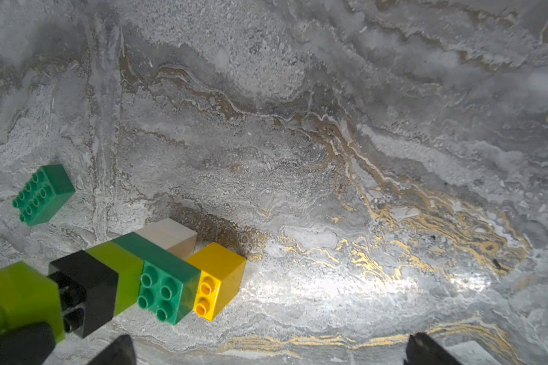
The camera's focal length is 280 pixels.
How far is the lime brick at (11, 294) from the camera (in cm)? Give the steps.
Actual size ≈ 3.2 cm
Edges: (11, 264), (12, 328)
Size in pixels = √((12 − 11)² + (328 − 264)²) = 64 px
Depth = focal length × actual size / size in pixels = 280 × 3.2 / 64 = 14.0 cm
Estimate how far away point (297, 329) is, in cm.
21.4
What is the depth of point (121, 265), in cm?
17.3
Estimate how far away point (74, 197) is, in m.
0.286
